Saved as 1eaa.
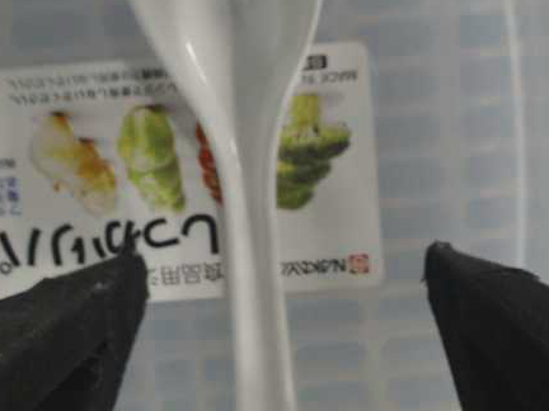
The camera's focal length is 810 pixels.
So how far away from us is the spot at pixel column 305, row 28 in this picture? 16.2 cm
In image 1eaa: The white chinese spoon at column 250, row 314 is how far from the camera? 17.4 cm
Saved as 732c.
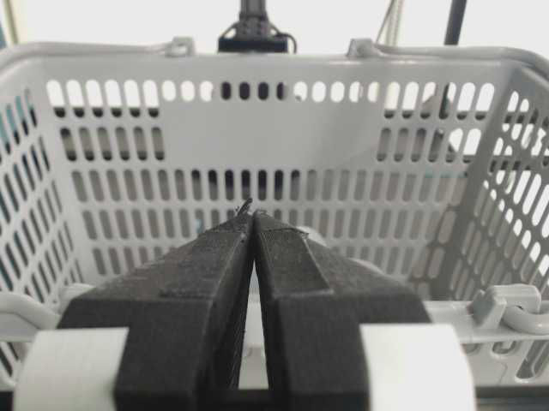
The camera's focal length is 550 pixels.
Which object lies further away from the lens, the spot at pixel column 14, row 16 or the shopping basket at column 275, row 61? the spot at pixel column 14, row 16
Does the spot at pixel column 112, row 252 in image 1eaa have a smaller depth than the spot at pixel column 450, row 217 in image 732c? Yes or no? yes
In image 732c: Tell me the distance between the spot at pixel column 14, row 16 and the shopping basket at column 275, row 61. 79.7 cm
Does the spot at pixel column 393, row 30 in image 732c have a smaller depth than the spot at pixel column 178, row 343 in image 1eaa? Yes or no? no
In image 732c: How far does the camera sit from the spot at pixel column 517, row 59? 45.0 cm
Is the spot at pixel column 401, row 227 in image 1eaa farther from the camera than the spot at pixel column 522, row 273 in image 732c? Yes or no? no
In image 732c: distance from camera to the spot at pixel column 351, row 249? 57.8 cm
